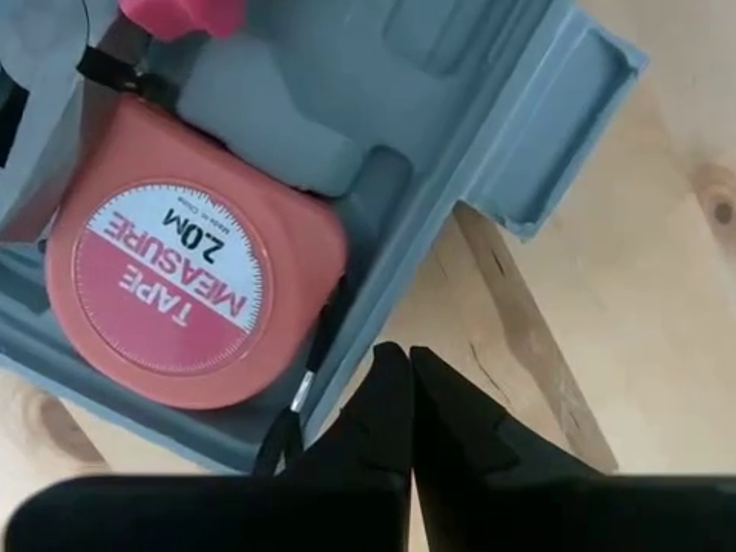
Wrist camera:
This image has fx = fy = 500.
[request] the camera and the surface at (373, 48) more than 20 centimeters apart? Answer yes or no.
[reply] no
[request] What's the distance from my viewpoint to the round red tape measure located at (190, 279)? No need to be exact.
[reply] about 11 centimeters
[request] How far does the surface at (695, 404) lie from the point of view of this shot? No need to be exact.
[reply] about 14 centimeters
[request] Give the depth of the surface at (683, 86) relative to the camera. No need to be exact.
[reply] about 12 centimeters
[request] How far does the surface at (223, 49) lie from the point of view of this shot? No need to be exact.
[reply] about 11 centimeters
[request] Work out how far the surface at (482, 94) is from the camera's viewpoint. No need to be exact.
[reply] about 11 centimeters
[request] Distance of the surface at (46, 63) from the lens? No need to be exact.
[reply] about 10 centimeters
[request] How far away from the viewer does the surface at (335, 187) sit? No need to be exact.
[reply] about 11 centimeters
